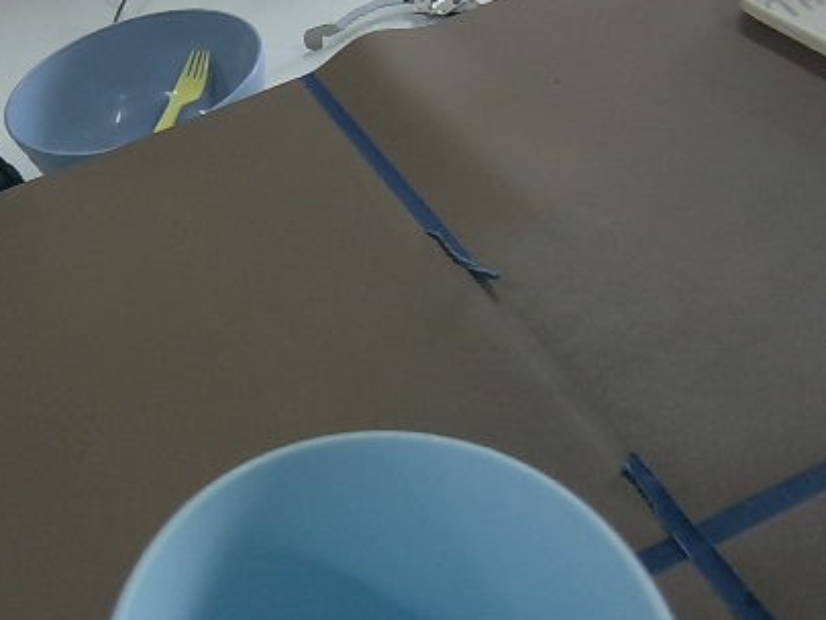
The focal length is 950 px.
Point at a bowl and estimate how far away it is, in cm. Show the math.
Pixel: (92, 100)
Edges: (7, 128), (256, 31)
Apparent span = √((256 - 7)² + (128 - 31)²) = 267 px
Real span ≈ 19.4 cm
Depth = focal length · real span / apparent span = 950 · 19.4 / 267 = 69.0 cm
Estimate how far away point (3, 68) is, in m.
0.972
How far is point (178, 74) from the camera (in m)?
0.765
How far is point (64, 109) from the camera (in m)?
0.731
